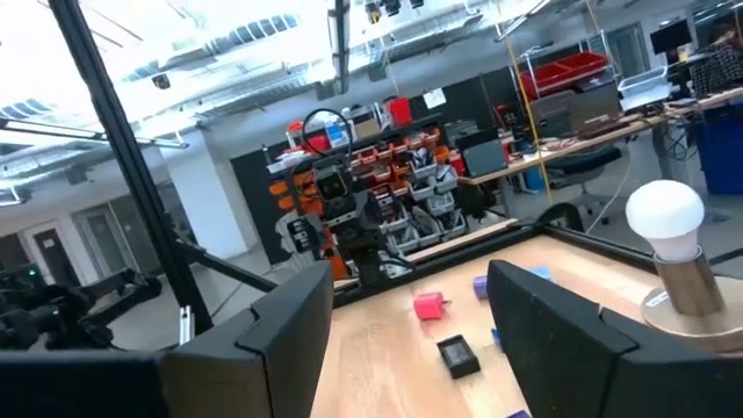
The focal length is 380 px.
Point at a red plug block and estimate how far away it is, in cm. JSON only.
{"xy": [430, 301], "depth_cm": 57.3}
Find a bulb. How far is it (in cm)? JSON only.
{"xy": [664, 203], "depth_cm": 33.4}
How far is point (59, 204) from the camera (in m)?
4.39
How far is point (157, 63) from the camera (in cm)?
346.1
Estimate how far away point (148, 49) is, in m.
3.31
